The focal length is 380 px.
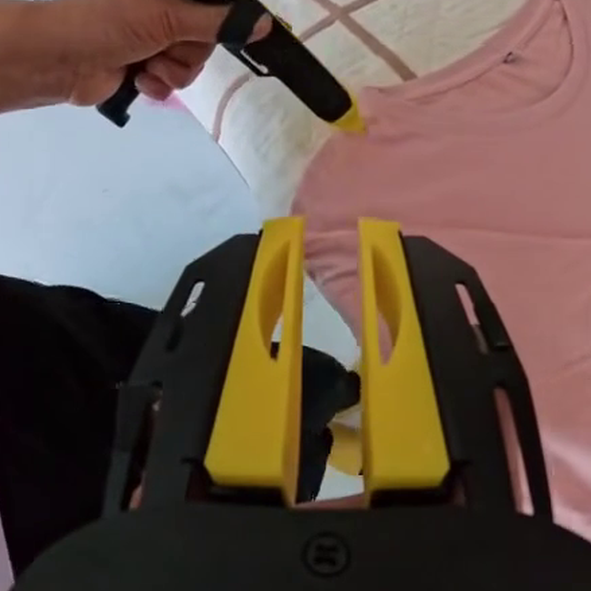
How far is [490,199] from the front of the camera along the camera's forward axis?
0.21 metres

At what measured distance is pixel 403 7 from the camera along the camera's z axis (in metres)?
0.26

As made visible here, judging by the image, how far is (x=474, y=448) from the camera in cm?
6.1

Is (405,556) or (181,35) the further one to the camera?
(181,35)

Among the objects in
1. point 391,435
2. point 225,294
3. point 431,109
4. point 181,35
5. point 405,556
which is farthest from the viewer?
point 431,109

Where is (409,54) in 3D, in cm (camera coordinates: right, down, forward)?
(8.7, -19.1, 25.3)

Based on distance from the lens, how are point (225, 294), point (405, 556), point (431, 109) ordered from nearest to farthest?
point (405, 556) < point (225, 294) < point (431, 109)

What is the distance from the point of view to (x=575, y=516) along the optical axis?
0.15 metres

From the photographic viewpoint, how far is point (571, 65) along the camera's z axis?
200 millimetres

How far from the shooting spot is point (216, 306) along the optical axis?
0.294 feet

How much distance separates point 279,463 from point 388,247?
2.58 inches

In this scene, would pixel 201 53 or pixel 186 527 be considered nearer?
pixel 186 527

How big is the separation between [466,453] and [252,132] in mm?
300

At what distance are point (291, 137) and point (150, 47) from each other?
14.4 cm

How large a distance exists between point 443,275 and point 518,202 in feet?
0.52

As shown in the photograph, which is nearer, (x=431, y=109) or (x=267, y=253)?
(x=267, y=253)

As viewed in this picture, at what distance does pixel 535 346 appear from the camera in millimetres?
186

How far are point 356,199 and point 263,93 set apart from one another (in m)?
0.14

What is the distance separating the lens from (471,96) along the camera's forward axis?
0.751 feet

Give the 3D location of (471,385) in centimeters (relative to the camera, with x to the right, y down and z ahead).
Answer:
(3.5, 1.9, 7.0)

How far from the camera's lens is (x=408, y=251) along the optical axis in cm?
10.0

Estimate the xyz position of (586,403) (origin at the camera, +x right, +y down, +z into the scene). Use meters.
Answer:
(0.159, 0.063, 0.165)

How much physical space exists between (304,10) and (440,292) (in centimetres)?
33.2
